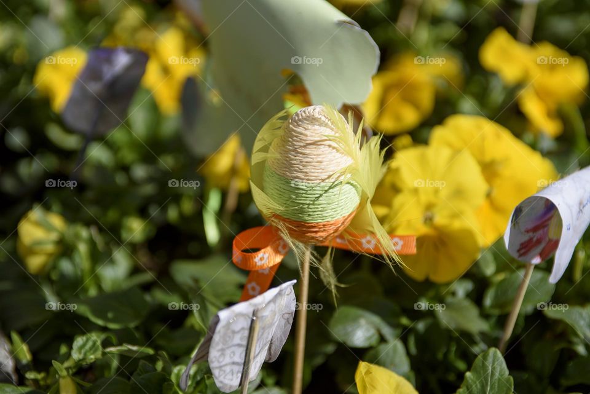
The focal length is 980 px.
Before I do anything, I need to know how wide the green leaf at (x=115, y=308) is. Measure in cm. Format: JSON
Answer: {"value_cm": 1.8}
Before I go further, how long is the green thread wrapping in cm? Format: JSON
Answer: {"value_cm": 3.7}
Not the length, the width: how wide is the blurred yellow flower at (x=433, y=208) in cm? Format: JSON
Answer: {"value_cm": 5.3}
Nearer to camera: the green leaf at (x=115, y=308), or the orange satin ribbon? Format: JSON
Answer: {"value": "orange satin ribbon"}
